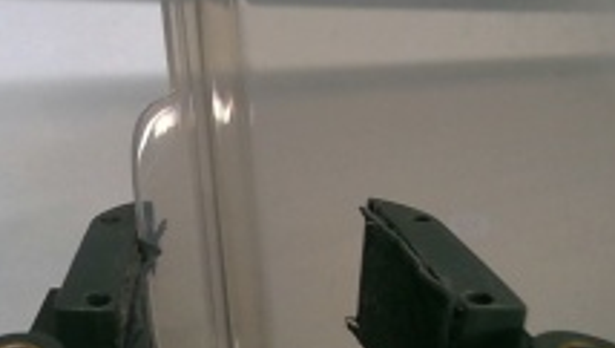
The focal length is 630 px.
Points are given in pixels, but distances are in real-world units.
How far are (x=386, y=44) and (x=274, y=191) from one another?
0.09 m

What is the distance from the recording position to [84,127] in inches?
6.04

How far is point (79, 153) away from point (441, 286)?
10.0 cm

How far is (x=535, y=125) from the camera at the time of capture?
0.26m

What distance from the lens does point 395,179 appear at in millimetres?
200

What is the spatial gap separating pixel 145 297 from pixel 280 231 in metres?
0.08

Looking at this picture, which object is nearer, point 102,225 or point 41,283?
point 102,225

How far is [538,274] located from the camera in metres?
0.21

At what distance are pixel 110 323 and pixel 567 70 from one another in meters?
0.27

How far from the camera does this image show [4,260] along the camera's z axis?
12.3 cm

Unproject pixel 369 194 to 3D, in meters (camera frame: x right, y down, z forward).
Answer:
(0.017, 0.006, 0.190)

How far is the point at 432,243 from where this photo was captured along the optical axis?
0.306 ft

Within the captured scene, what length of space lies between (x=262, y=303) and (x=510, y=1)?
0.21 meters

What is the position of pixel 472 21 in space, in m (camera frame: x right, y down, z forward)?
(0.066, -0.062, 0.278)

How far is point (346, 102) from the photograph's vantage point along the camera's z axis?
0.21 m

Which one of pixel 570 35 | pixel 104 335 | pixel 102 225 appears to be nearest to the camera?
pixel 104 335

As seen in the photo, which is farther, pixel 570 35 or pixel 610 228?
pixel 570 35

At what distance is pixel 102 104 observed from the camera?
0.16 meters

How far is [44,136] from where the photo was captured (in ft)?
0.48

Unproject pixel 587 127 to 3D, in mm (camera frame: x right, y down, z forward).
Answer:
(109, -17, 273)

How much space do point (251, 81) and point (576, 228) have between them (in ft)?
0.41

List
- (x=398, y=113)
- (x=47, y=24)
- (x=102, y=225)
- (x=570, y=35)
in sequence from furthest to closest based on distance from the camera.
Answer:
(x=570, y=35) > (x=398, y=113) > (x=47, y=24) > (x=102, y=225)

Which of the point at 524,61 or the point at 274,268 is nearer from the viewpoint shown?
the point at 274,268
